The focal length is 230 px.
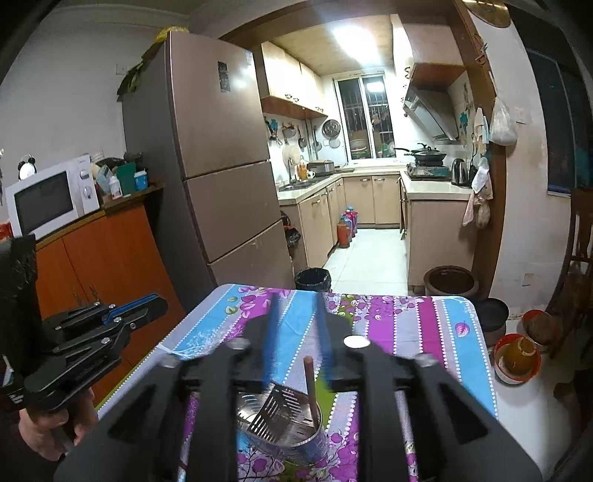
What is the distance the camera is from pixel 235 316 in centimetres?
58.4

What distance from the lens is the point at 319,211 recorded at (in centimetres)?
208.8

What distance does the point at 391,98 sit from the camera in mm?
2595

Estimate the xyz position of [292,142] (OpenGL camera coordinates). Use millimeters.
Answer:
(-61, 1323, -2742)

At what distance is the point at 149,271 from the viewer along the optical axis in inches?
33.60

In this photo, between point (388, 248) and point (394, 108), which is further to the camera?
point (394, 108)

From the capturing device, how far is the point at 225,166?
0.904 m

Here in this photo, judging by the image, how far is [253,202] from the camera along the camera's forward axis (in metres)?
1.087

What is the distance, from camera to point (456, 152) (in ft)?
4.980

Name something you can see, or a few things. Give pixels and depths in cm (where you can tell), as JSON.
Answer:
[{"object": "round steel utensil cup", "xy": [292, 445]}, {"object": "worktop", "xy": [426, 322], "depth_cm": 43.2}, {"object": "brown wooden chopstick", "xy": [309, 382]}]

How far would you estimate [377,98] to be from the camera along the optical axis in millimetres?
2700

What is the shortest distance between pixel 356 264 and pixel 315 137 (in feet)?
6.793

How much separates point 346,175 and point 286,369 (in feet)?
9.156

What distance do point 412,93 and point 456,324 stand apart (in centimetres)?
202.5

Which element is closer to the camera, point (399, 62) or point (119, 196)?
point (119, 196)

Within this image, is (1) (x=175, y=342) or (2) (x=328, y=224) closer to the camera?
(1) (x=175, y=342)

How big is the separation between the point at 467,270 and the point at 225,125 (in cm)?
179.1

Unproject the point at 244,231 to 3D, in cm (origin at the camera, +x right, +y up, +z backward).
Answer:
(-24.7, 6.2, -104.3)
